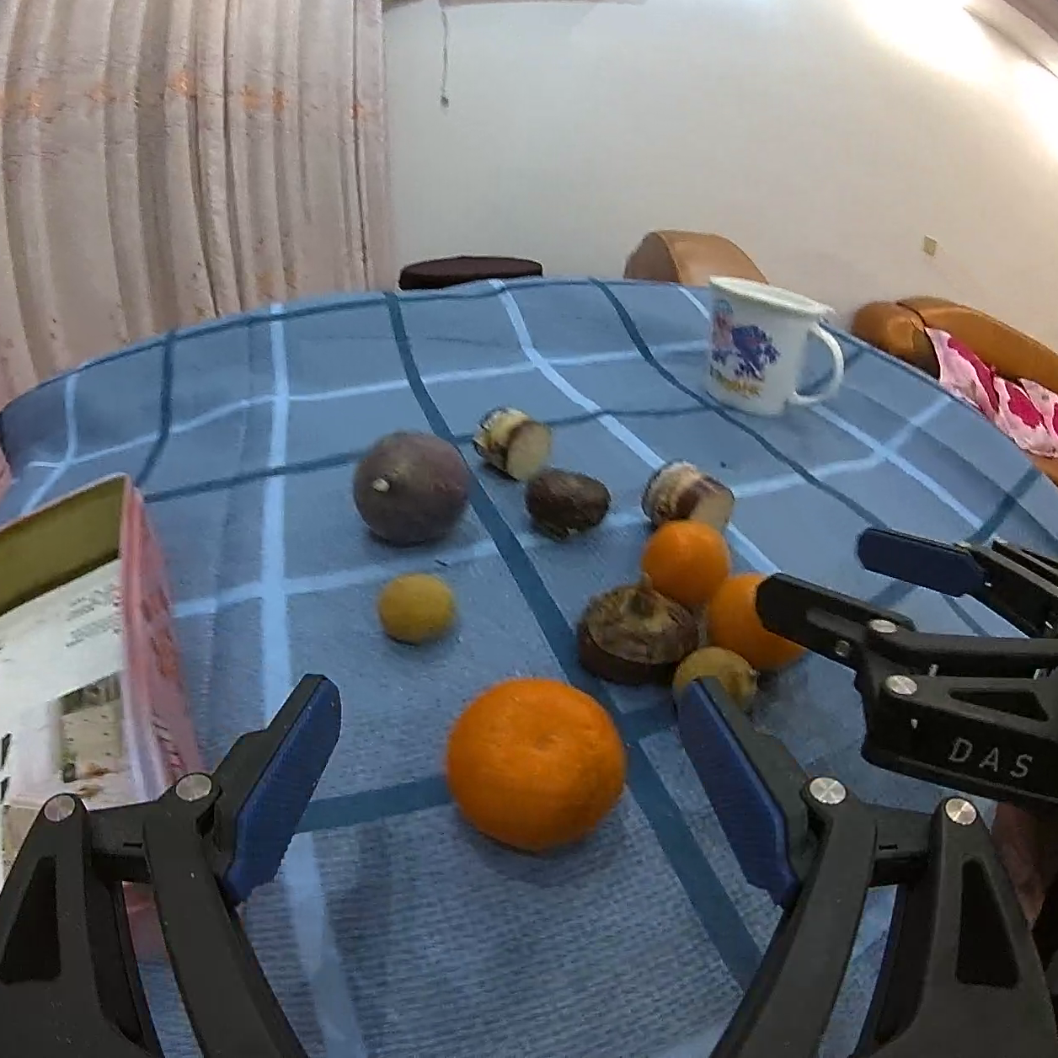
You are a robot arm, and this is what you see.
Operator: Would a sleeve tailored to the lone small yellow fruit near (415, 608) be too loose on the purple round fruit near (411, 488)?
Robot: no
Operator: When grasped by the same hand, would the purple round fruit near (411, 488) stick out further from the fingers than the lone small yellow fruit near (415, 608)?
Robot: yes
